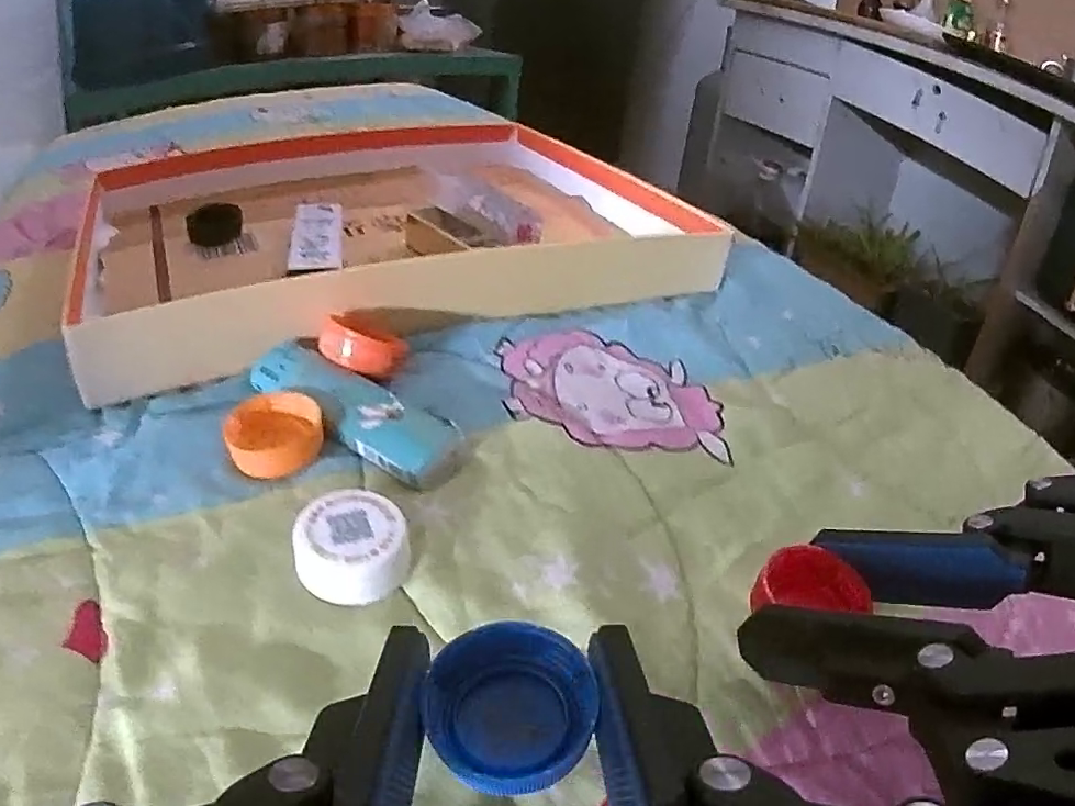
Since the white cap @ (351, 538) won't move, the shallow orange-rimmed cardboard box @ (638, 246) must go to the left in the image to meet it.
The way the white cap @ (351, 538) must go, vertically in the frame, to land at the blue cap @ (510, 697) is down.
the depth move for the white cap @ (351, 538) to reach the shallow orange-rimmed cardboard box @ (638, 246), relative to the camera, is farther
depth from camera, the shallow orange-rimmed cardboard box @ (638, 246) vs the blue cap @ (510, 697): farther
